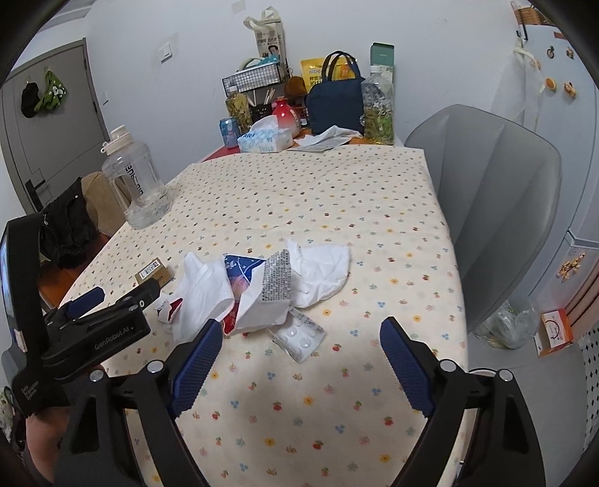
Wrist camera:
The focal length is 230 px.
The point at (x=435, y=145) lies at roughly 486 mm from the camera.
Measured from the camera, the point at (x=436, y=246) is 256 mm away.
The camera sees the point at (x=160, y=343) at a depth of 211 mm.
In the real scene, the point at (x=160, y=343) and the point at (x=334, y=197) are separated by 328 mm, point to point.
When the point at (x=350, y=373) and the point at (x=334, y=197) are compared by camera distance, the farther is the point at (x=334, y=197).
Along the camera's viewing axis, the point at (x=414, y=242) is 267 mm out.
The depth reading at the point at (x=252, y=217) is 360 mm.
